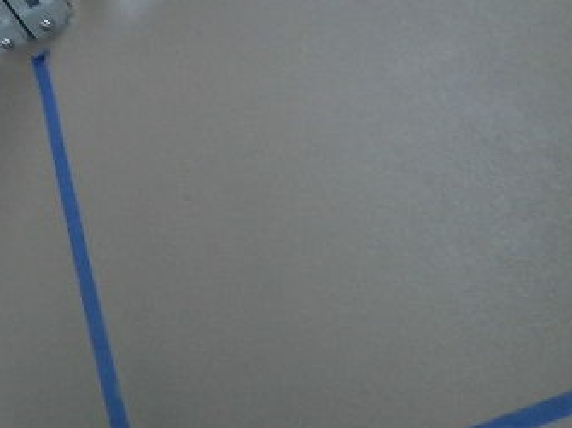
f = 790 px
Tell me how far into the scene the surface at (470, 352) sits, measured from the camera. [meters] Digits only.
0.386
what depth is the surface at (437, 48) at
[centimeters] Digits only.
47.7
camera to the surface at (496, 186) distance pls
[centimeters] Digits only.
42.5
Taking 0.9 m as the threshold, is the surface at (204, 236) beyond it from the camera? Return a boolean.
false
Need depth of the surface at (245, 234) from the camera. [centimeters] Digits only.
44.7
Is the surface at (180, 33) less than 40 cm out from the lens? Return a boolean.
false
